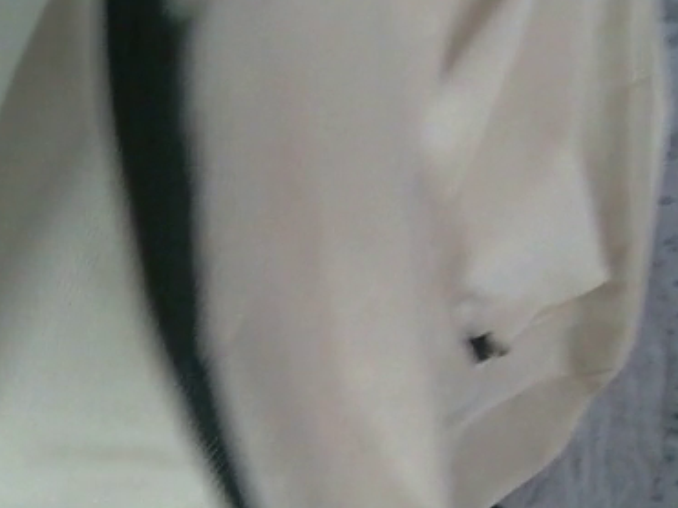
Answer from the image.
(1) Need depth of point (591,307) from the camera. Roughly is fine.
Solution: About 40 cm from the camera.
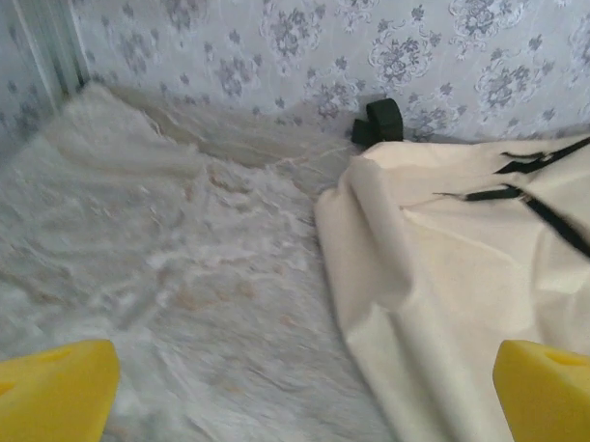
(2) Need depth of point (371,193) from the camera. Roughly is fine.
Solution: About 32 cm from the camera.
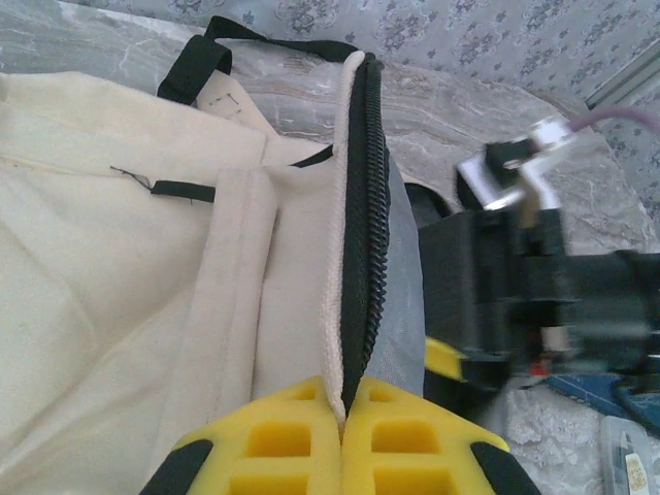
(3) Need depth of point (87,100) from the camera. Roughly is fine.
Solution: About 26 cm from the camera.
